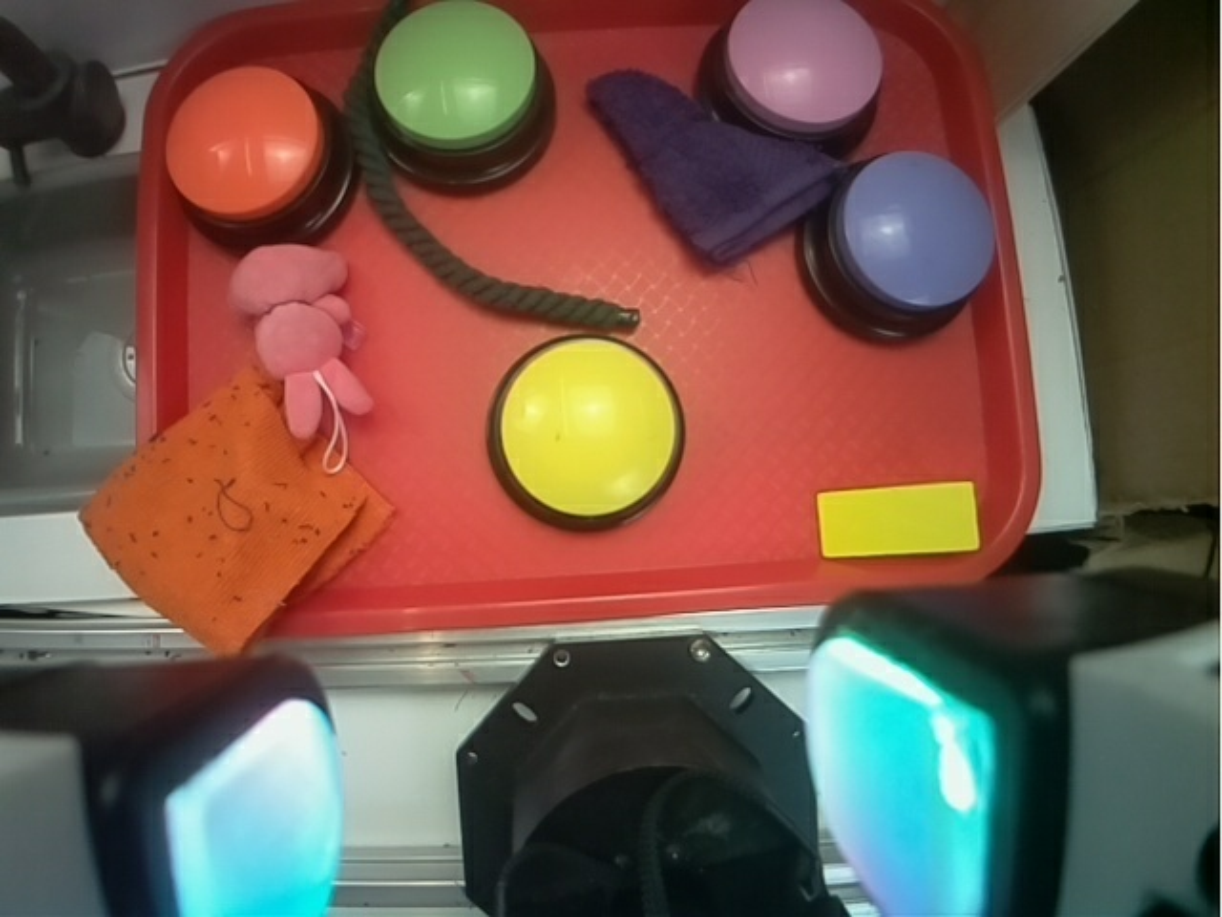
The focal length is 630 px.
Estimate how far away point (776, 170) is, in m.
0.276
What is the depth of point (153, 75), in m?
0.297
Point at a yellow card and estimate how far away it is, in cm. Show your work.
Location: (896, 518)
Edge pixels: (818, 525), (978, 516)
Size in the image = √((978 - 818)² + (525 - 516)²) = 160 px
Physical size ≈ 7.2 cm
Distance from the camera = focal length × physical size / size in the image = 630 × 7.2 / 160 = 28.4 cm
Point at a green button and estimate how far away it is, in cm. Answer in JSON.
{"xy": [457, 71], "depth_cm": 26.3}
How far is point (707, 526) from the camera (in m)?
0.288
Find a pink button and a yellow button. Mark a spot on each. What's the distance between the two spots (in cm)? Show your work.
Pink button: pixel (800, 63), depth ≈ 26.9 cm
Yellow button: pixel (587, 426), depth ≈ 25.7 cm
Difference in the image plane ≈ 18.9 cm
Depth difference = 26.9 - 25.7 = 1.2 cm
Straight-line distance = √(difference in the image plane² + depth difference²) = √(18.9² + 1.2²) = 18.9 cm
